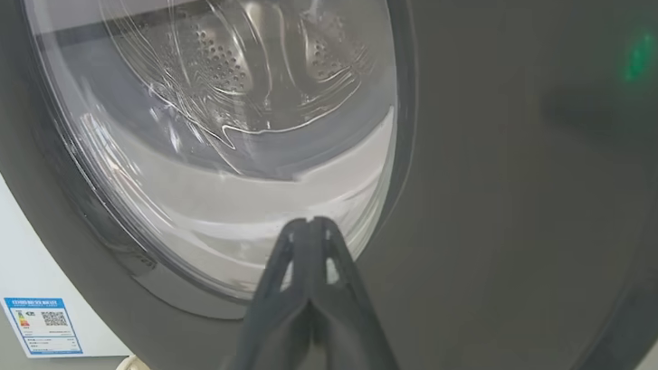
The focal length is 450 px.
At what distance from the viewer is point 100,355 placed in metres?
0.56

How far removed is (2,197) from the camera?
1.367 feet

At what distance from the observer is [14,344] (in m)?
0.59

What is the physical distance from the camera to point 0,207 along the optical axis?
424 mm

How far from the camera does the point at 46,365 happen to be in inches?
22.34

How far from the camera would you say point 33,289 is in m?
0.49

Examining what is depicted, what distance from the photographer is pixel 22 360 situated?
1.869 feet
